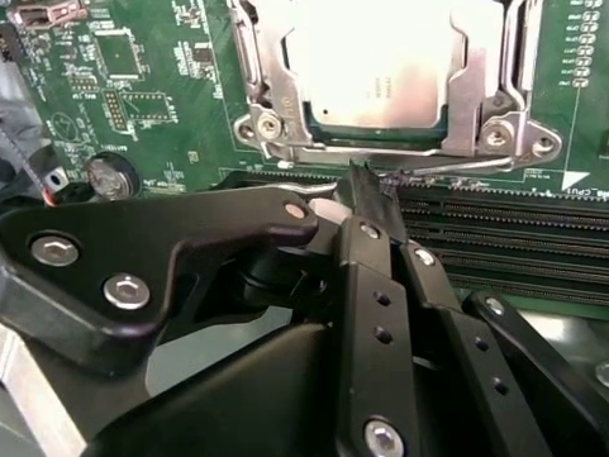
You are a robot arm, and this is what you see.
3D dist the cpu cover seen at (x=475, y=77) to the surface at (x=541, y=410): 8.2 centimeters
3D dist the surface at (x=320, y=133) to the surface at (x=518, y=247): 7.2 centimeters
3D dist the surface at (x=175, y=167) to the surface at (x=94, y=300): 13.2 centimeters
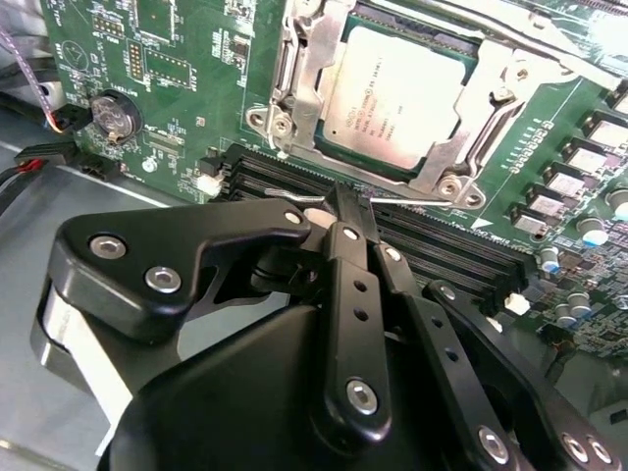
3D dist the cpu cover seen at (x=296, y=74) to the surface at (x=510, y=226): 10.5 centimeters
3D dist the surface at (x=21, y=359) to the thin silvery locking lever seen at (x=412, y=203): 16.2 centimeters
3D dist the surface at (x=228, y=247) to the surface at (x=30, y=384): 10.3 centimeters
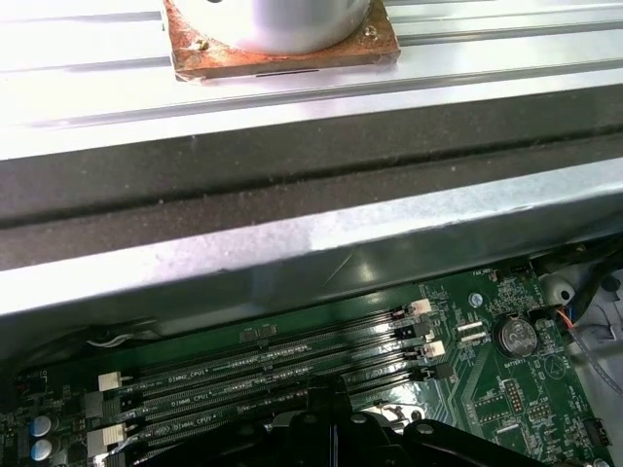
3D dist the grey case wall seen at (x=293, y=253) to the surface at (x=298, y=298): 12.9 centimeters
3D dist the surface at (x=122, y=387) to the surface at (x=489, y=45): 33.9 centimeters
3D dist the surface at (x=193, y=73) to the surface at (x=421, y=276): 19.1 centimeters
